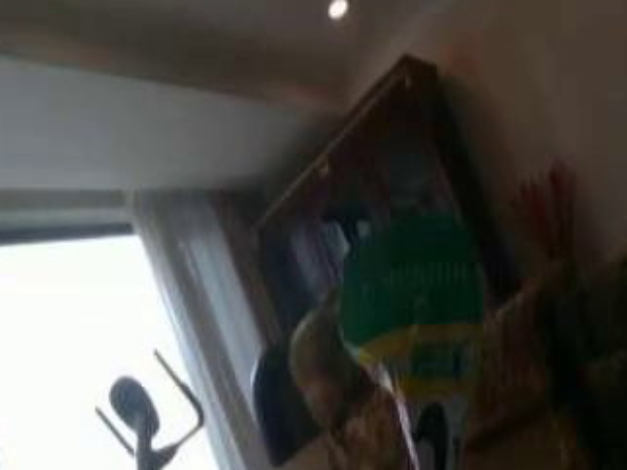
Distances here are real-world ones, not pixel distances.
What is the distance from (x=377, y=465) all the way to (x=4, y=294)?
9.153 feet

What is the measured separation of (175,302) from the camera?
415.0 centimetres

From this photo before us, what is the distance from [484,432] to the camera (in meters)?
1.512

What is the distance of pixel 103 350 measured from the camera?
154.65 inches

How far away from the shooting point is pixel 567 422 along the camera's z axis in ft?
4.670

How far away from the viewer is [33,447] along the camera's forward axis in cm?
340.6

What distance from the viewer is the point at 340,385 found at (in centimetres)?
180.9

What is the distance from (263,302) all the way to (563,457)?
10.774ft

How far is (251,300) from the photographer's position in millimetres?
4553

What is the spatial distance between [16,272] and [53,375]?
1.627 ft

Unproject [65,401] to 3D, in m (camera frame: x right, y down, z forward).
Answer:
(-1.358, 0.697, 3.624)

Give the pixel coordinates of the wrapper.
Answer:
(410, 305)

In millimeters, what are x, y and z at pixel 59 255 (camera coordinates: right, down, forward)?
(-1512, 105, 4011)

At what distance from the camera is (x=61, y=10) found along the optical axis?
9.645 ft
